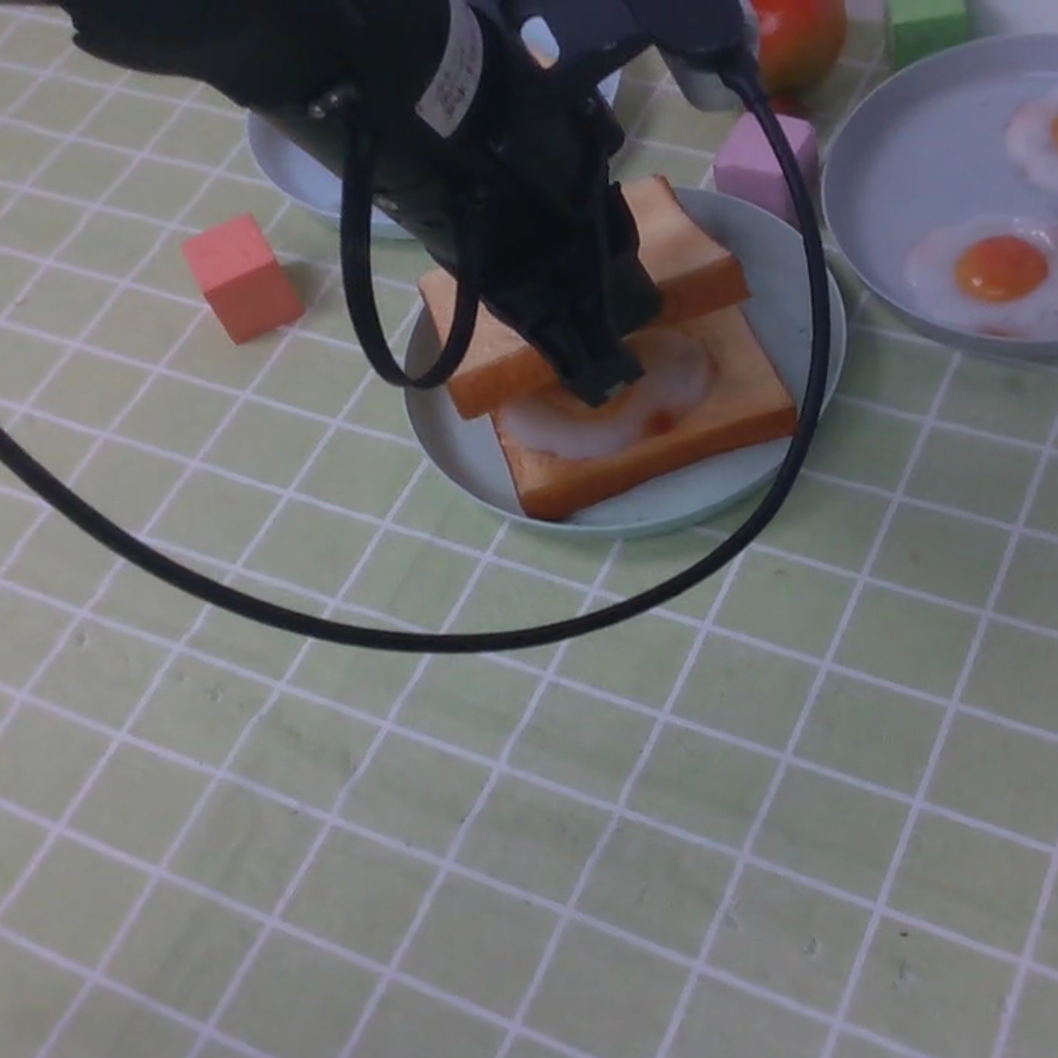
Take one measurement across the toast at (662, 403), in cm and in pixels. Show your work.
True span ≈ 11.3 cm
Edges: (507, 460), (771, 363)
Span in pixels = √((771 - 507)² + (460 - 363)²) = 281 px
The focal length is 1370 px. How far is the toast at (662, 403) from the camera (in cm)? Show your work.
Depth = focal length × true span / span in pixels = 1370 × 11.3 / 281 = 55.1 cm
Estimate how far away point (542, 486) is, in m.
0.537
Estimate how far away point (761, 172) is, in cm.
59.7
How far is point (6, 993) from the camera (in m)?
0.476
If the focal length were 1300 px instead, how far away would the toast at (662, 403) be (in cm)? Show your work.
Depth = focal length × true span / span in pixels = 1300 × 11.3 / 281 = 52.3 cm
